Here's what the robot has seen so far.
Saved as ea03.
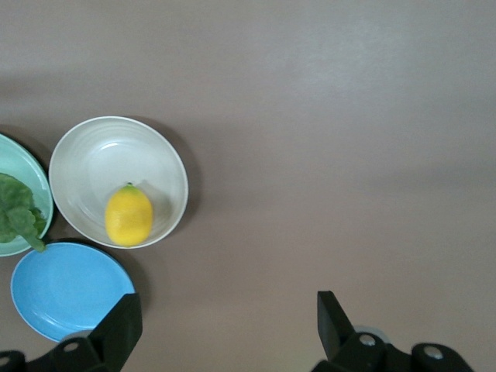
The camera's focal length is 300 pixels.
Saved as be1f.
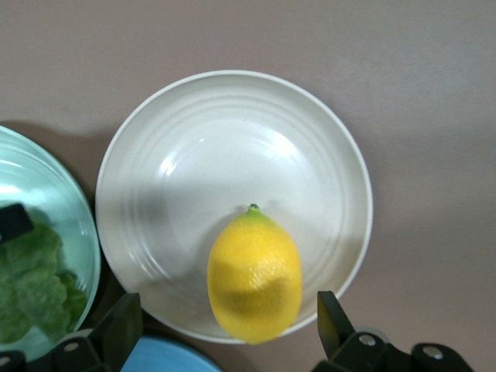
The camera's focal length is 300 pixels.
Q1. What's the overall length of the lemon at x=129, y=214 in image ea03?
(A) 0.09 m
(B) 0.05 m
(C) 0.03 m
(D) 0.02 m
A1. (A) 0.09 m

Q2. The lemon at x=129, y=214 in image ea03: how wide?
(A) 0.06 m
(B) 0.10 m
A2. (A) 0.06 m

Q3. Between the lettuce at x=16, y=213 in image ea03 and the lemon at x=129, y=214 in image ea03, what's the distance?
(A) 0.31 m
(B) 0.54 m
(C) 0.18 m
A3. (C) 0.18 m

